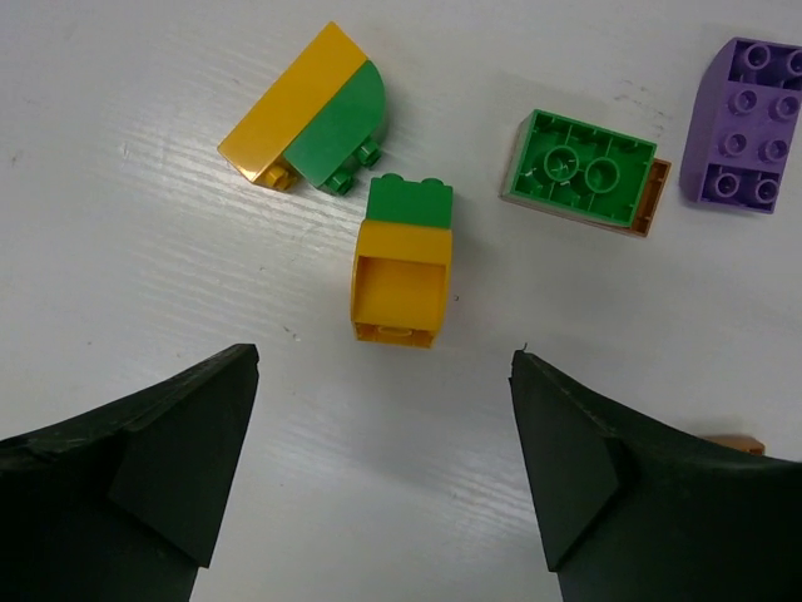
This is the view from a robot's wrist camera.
1. To get the brown plate seen at (x=648, y=207) out of the picture by the longest sideways route, do I slide it right or left?
left
2. Where should a text box go to avoid covering the brown plate seen at (x=648, y=207), right or left?
left
